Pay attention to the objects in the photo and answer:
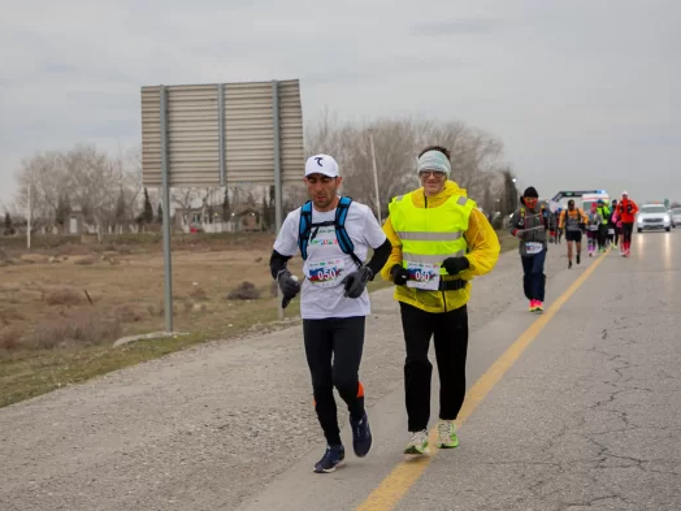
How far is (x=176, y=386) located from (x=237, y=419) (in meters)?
1.91

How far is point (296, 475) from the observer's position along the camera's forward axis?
20.0 feet

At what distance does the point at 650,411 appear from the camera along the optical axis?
7.58m

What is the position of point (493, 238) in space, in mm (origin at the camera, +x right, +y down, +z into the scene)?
(959, -106, 6385)

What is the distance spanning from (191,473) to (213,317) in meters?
17.2

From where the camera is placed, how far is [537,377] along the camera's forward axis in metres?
9.35

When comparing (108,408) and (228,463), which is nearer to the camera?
(228,463)

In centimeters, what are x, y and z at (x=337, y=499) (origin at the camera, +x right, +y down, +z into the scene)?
(-2, 132, 552)

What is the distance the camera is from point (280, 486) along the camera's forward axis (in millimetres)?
5847

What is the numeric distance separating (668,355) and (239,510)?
6.42m

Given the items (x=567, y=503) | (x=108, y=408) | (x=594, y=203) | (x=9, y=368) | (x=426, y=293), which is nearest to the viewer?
(x=567, y=503)

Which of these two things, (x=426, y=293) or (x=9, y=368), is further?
(x=9, y=368)

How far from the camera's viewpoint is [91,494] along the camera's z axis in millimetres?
5861

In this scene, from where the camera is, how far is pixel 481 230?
635cm

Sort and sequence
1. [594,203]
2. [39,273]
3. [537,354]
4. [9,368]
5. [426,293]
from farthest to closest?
[39,273], [594,203], [9,368], [537,354], [426,293]

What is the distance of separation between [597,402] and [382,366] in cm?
297

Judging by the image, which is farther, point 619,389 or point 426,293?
point 619,389

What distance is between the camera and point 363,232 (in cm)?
600

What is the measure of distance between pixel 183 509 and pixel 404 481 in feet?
4.13

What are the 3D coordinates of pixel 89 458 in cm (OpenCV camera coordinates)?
(-165, 133, 676)

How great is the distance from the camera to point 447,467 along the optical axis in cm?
613

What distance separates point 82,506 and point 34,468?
1.06m

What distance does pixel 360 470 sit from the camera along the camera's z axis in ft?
20.3
